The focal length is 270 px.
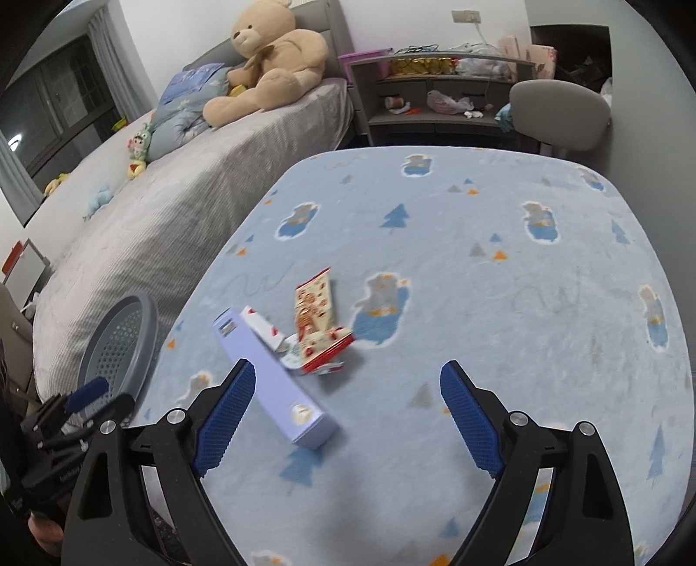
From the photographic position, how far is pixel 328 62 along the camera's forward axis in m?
1.136

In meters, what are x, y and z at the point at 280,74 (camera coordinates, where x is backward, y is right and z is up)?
(-0.780, -0.274, 0.865)

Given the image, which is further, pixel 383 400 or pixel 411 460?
pixel 383 400

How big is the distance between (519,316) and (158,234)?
0.687 meters

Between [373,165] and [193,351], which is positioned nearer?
[193,351]

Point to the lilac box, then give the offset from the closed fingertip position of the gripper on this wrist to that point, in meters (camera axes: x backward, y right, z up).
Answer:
(270, 379), offset (-0.062, -0.061, -0.031)

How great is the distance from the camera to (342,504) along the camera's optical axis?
0.156 metres

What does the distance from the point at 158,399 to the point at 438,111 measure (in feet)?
4.513

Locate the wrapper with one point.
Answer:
(317,322)

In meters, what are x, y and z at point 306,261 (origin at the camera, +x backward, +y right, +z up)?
(-0.330, -0.053, 0.038)

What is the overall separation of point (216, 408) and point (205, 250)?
0.653 meters

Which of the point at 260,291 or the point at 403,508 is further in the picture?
the point at 260,291

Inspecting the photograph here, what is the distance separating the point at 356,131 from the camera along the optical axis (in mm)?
1375

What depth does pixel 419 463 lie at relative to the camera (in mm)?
166

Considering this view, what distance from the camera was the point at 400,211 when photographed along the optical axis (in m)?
0.348

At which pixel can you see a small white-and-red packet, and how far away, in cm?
(263, 330), 25.5 cm

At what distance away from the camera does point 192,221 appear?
0.578m

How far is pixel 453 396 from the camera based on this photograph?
0.099m

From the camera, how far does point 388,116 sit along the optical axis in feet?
3.504

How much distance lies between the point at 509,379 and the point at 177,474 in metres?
0.227
